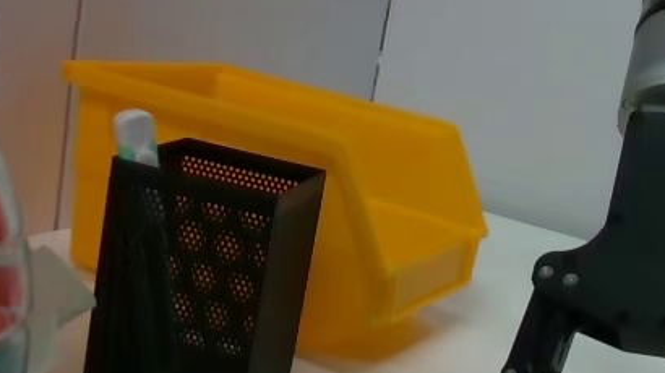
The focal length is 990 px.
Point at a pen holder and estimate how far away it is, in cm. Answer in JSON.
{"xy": [210, 231], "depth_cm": 40.9}
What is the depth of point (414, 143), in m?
0.628
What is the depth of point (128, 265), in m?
0.414
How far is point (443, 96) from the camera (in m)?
1.006
